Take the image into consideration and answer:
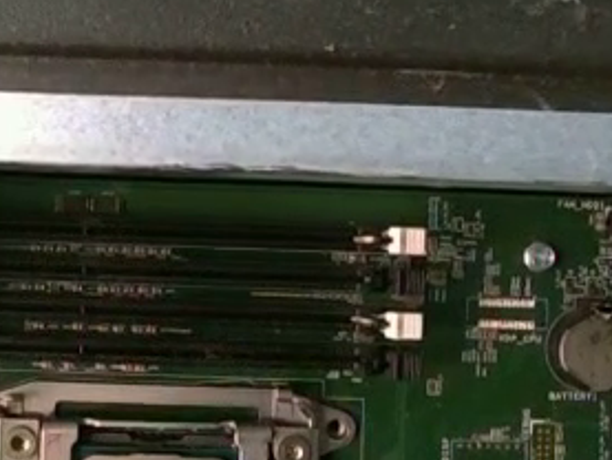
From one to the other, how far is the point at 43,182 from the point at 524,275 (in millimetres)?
129

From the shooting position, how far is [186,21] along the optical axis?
0.078m

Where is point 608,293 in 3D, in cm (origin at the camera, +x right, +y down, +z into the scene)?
(7.9, 1.7, 24.5)

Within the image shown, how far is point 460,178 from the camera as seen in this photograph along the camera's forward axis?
8.4cm

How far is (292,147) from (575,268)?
17.8cm

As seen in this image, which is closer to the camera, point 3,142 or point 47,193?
point 3,142

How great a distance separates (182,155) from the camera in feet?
0.261

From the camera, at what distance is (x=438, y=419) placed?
9.34 inches

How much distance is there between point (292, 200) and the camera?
0.230 m

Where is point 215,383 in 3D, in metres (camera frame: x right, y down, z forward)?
(-0.024, 0.040, 0.227)

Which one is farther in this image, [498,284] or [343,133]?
[498,284]

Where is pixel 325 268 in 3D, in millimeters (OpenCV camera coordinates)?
(5, 10, 230)

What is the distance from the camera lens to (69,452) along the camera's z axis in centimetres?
21.4

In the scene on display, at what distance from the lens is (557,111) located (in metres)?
0.085

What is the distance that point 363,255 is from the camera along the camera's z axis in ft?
0.756

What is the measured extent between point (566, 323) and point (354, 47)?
0.175 m

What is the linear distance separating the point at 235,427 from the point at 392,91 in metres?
0.155

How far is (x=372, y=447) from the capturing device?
0.234m

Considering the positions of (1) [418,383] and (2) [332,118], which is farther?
(1) [418,383]

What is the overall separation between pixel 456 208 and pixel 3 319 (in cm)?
12.2
